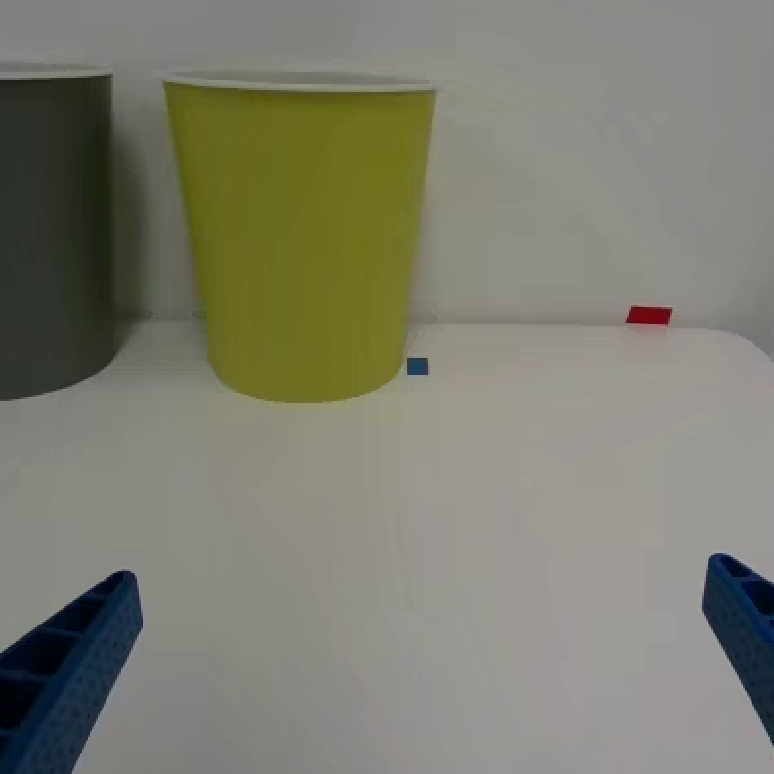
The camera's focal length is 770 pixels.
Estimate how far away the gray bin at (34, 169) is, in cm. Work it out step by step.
Real size ≈ 23.2 cm
Opposite edges: (36, 67), (36, 391)
Size in pixels = 391 − 67 = 324 px
Depth = focal length × real size / size in pixels = 770 × 23.2 / 324 = 55.1 cm
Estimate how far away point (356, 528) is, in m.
0.44
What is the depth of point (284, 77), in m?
0.65
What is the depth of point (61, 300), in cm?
56.0
